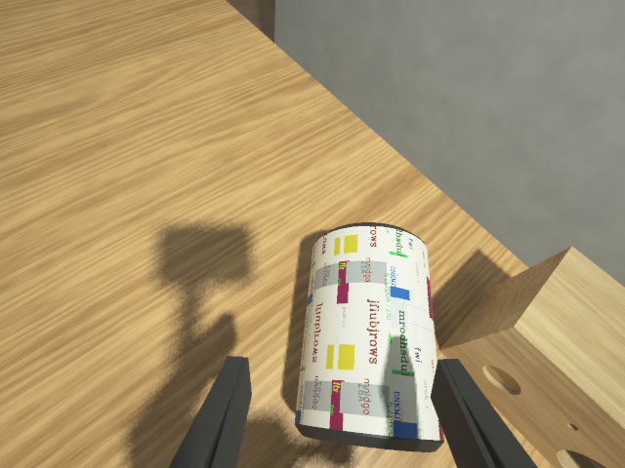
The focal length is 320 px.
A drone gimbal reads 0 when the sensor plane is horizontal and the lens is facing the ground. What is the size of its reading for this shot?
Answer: 29 deg
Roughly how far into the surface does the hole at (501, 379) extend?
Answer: 0.003 m
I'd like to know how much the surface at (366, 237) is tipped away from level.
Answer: 17 deg
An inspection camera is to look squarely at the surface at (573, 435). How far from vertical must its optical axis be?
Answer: 90 deg
